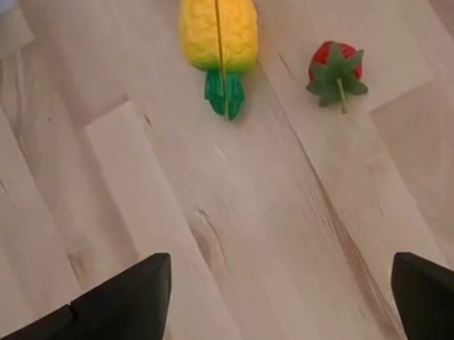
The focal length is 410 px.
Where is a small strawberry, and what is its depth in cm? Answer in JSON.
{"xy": [334, 67], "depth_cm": 23.5}
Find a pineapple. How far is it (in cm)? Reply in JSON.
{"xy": [237, 10], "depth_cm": 23.5}
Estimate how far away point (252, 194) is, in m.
0.27
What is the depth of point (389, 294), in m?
0.25
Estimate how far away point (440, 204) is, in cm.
25.1
